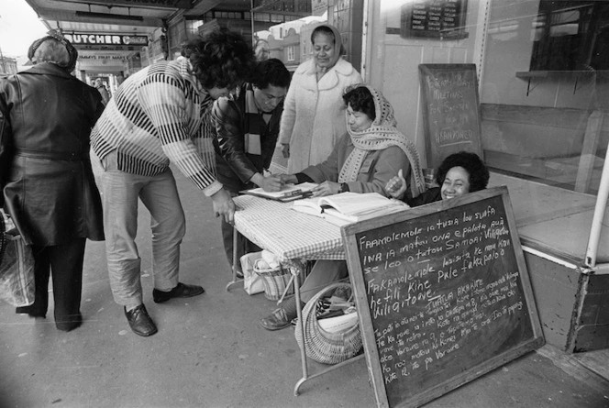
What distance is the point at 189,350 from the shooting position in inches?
81.2

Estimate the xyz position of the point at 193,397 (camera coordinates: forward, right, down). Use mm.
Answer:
(1743, -468, 813)

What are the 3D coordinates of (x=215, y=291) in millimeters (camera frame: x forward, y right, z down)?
(2701, -582, 567)

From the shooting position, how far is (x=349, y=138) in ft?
7.88

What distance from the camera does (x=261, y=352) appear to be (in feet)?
6.70

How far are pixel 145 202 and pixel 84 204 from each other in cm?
31

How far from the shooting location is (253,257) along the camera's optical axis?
259cm

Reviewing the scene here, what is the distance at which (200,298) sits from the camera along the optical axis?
2.61m

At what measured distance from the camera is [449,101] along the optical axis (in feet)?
10.1

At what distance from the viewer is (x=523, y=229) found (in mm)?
2146

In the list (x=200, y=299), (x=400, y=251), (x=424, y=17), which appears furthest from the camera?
(x=424, y=17)

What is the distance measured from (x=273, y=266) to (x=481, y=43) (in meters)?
2.58

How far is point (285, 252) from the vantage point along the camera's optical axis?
147 cm

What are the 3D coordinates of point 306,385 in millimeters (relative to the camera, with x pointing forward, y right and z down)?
(1804, 10, 789)

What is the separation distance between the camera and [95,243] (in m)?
3.53

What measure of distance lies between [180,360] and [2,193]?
122 cm

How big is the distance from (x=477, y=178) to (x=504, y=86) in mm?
2070

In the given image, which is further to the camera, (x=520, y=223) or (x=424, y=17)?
(x=424, y=17)

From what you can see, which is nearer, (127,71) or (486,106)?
(486,106)

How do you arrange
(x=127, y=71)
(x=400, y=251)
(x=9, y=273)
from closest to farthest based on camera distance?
(x=400, y=251)
(x=9, y=273)
(x=127, y=71)

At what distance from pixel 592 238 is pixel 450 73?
5.67 feet

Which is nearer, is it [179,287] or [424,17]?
[179,287]

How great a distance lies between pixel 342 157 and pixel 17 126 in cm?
167
